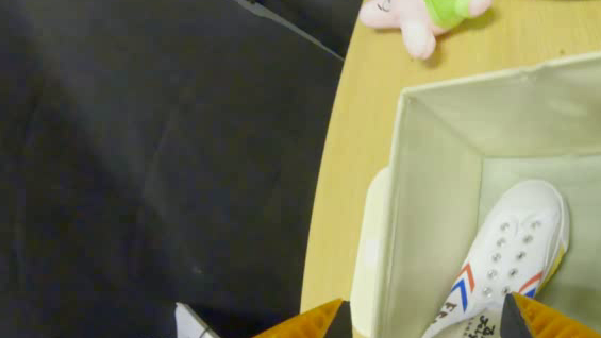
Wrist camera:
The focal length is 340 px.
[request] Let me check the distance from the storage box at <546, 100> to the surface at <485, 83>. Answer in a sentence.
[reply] Going straight from the storage box at <546, 100> to the surface at <485, 83> covers 49 mm.
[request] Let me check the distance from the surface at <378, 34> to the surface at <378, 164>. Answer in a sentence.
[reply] Going straight from the surface at <378, 34> to the surface at <378, 164> covers 325 mm.
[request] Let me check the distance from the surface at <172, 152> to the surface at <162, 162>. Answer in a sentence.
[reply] Going straight from the surface at <172, 152> to the surface at <162, 162> covers 41 mm.
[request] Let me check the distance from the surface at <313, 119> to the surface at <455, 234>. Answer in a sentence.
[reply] Going straight from the surface at <313, 119> to the surface at <455, 234> covers 807 mm.
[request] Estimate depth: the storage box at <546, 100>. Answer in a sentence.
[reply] In camera coordinates, the storage box at <546, 100> has a depth of 191 mm.
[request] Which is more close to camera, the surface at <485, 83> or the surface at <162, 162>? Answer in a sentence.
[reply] In the depth comparison of the surface at <485, 83> and the surface at <162, 162>, the closer one is the surface at <485, 83>.
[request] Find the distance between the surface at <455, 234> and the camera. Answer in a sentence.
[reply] Judging by eye, the surface at <455, 234> is 278 mm from the camera.
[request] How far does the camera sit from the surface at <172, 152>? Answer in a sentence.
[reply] The camera is separated from the surface at <172, 152> by 871 mm.
